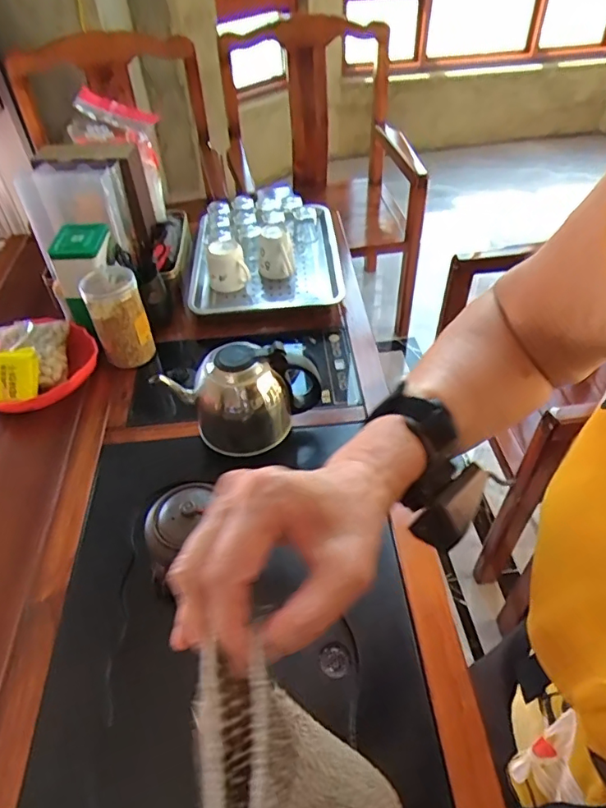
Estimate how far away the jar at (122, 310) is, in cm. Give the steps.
Edge pixels: (101, 267), (135, 368)
Physical size ~ 17.6 cm
Size in pixels = sqrt((135 - 101)**2 + (368 - 267)**2) = 107 px
Focal length ~ 530 px
Distance from the camera = focal length * physical size / size in pixels = 530 * 17.6 / 107 = 87.2 cm
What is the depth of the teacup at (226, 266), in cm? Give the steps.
Edge pixels: (228, 239), (228, 294)
Physical size ~ 10.3 cm
Size in pixels = 294 - 239 = 55 px
Distance from the camera = focal length * physical size / size in pixels = 530 * 10.3 / 55 = 99.3 cm
